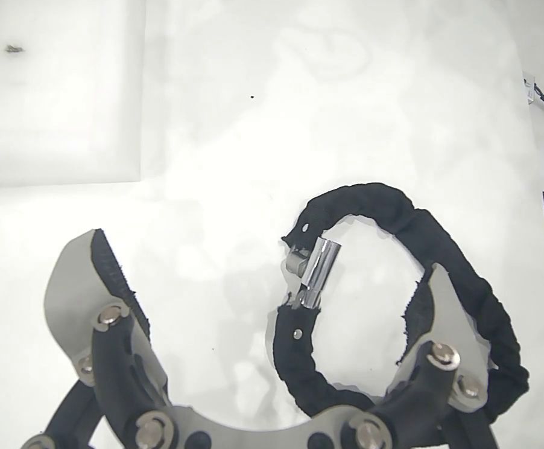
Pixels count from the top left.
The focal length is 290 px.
distance camera the surface at (150, 1)
[millimetres] 283 millimeters
Distance of the surface at (476, 23) relative to the metal lock cylinder at (318, 276) (millimetres)? 372 millimeters
In this image, is the metal lock cylinder at (318, 276) over 300 millimeters away from the camera? Write 1 for yes and 0 for no. 0
Is distance camera to the surface at (198, 355) smaller than 420 millimeters? Write 1 for yes and 0 for no. 1
Looking at this photo, what's the depth of the surface at (3, 112) (millimetres)? 214 millimeters
Estimate the camera's range to the surface at (40, 176). [millimetres] 211 millimeters
Camera distance of the surface at (476, 23) (millimetres)? 340 millimeters
From the camera's point of view, how much farther is the surface at (517, 11) than the surface at (47, 438) (millimetres)? 1291 millimeters
